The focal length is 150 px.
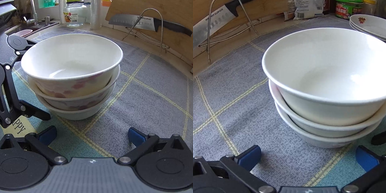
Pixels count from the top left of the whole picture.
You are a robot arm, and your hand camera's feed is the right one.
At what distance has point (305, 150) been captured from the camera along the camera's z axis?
0.481 ft

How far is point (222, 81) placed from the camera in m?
0.246

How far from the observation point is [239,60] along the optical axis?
0.936 ft

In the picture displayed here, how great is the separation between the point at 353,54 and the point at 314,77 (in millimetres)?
49

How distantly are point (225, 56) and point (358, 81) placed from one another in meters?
0.292

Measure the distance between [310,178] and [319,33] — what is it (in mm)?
149

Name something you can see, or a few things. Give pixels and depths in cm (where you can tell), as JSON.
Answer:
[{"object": "broad kitchen knife", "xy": [205, 26], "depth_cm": 26.5}, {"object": "bent wire rack", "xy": [232, 17]}, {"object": "green-lidded jar", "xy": [348, 7], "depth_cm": 39.7}]

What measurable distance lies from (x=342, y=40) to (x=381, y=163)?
12.3cm

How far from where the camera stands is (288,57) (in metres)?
0.138

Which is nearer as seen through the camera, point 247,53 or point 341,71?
point 341,71

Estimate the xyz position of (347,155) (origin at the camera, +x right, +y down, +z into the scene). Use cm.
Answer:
(6.1, 6.2, 13.6)

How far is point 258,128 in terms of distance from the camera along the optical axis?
0.564ft

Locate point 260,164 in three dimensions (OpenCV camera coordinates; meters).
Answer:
(-0.033, 0.071, 0.140)

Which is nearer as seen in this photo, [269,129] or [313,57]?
[313,57]

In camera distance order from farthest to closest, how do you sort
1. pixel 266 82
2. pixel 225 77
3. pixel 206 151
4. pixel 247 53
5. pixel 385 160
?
pixel 247 53 → pixel 225 77 → pixel 266 82 → pixel 206 151 → pixel 385 160

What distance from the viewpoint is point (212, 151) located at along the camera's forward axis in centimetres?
15.5

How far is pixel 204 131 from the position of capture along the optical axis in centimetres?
17.6

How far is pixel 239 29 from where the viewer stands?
0.400 meters
